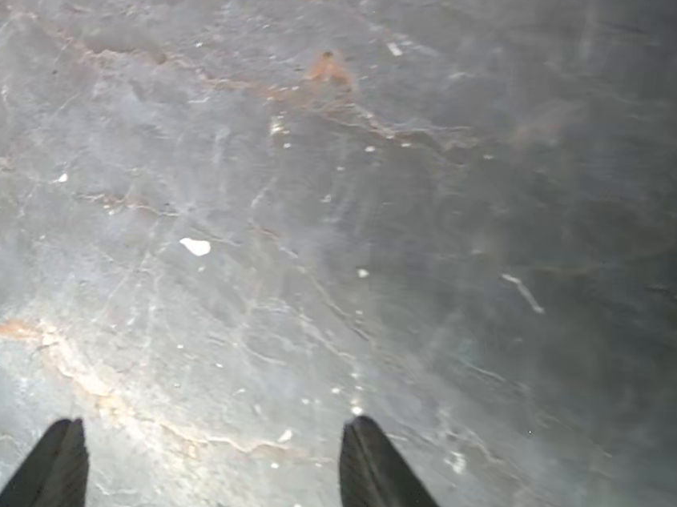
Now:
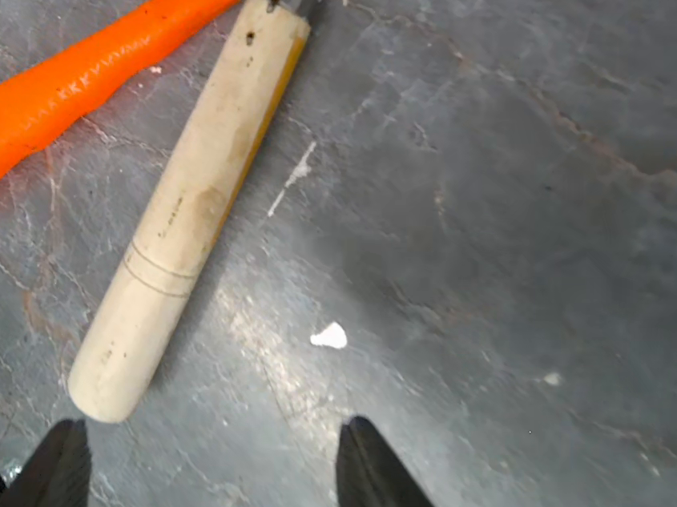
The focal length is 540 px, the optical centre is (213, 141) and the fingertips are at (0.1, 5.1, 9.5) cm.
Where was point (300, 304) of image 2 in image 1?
out of view
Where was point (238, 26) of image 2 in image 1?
out of view
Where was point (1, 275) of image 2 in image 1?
out of view
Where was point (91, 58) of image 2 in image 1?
out of view
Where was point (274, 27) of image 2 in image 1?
out of view
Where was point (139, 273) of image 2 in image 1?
out of view
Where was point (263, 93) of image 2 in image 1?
out of view
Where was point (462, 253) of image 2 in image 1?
[16, 119]
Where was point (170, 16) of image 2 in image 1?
out of view
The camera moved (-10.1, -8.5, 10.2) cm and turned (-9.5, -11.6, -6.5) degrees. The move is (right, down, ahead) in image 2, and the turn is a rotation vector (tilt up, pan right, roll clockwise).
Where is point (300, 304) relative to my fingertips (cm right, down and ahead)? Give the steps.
Same point in image 1: out of view, so can't triangulate
Depth ≈ 16.2 cm
Right of the camera ≈ 2.6 cm
Down from the camera ≈ 4.6 cm
From the fingertips = (right, down, depth) - fingertips = (2.6, 4.6, 16.2) - (0.1, 5.1, 9.5) = (2.5, -0.5, 6.7) cm
Would closing now pinch that exact spot? no
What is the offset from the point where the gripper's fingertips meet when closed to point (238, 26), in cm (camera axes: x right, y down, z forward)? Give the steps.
Same point in image 1: out of view, so can't triangulate
Depth ≈ 15.3 cm
Right of the camera ≈ 0.7 cm
Down from the camera ≈ -3.0 cm
From the fingertips = (right, down, depth) - fingertips = (0.7, -3.0, 15.3) - (0.1, 5.1, 9.5) = (0.6, -8.1, 5.8) cm
Would closing now pinch that exact spot? no
